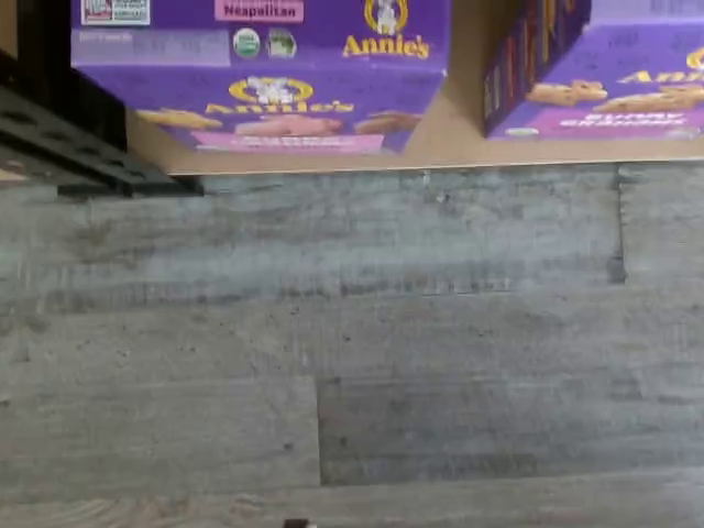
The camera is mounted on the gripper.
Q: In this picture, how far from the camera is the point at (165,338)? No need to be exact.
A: about 20 in
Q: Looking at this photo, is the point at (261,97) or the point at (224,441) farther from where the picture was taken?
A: the point at (224,441)
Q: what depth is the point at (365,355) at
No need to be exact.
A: about 20 in
